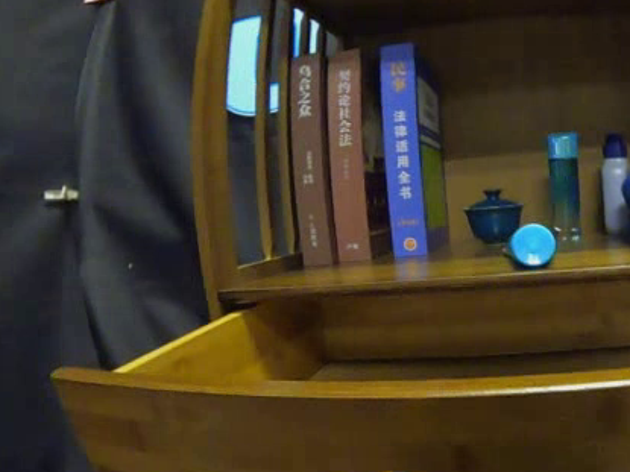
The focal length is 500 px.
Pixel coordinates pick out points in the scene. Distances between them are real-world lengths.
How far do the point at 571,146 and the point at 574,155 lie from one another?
0.044 feet

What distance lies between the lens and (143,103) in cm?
128.4

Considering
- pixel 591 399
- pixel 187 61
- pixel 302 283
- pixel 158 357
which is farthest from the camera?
pixel 187 61

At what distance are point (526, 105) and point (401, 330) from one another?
0.402 metres

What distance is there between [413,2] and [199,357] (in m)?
0.541

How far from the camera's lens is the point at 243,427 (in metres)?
0.179

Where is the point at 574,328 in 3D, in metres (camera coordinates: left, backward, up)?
(-0.225, -0.386, -0.094)

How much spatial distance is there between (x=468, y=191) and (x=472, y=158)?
0.176ft

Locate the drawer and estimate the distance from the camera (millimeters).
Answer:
(554, 433), 130 millimeters

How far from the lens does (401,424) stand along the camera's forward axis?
0.151 m

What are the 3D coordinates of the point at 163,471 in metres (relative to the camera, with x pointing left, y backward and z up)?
(0.085, -0.205, -0.117)

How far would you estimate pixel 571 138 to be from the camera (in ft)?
1.653

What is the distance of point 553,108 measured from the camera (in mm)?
603

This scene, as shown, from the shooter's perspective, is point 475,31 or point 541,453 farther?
point 475,31

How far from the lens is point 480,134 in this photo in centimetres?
64.6

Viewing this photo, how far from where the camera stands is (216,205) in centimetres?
41.8

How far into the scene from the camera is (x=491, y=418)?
13.8 centimetres

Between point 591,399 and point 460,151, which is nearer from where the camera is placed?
point 591,399

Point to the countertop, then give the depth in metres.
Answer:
(404, 273), 0.379 metres
